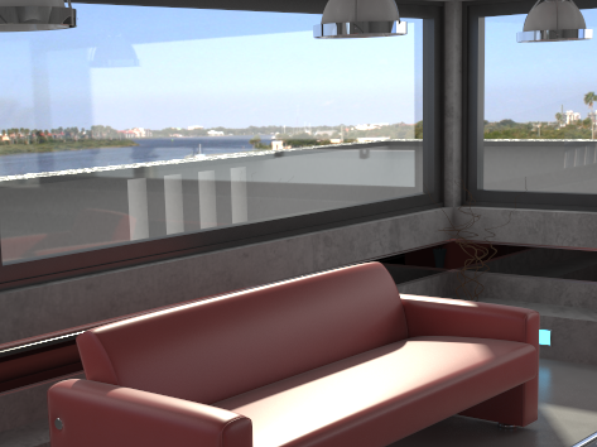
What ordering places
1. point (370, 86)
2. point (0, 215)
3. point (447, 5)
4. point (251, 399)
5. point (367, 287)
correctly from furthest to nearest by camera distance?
1. point (447, 5)
2. point (370, 86)
3. point (367, 287)
4. point (0, 215)
5. point (251, 399)

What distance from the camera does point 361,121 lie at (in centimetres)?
777

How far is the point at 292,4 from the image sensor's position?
7.03 m

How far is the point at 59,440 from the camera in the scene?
15.4 feet

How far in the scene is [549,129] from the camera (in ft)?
26.9

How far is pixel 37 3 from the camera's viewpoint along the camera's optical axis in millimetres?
3217

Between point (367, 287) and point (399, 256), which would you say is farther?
point (399, 256)

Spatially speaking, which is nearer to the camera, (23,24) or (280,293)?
(23,24)

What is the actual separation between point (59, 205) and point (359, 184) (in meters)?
2.66

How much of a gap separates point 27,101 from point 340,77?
2622 millimetres

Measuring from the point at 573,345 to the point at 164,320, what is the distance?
356 cm

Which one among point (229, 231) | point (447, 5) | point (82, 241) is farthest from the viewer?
point (447, 5)

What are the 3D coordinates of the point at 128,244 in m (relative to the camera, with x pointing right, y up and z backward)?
(-0.92, -0.11, -6.02)

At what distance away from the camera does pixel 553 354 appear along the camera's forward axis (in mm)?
7709

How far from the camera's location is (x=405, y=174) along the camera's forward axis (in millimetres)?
8253

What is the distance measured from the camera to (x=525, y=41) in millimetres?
6104

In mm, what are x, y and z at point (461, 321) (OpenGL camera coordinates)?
(898, -544, -6224)

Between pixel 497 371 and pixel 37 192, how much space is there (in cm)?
247

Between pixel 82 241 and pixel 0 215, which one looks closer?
pixel 0 215

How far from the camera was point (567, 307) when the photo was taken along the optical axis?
7.98 m

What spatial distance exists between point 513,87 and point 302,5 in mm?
1998

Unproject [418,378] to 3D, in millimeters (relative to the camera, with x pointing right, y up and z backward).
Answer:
(562, -727, -5252)

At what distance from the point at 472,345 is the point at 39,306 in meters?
2.26
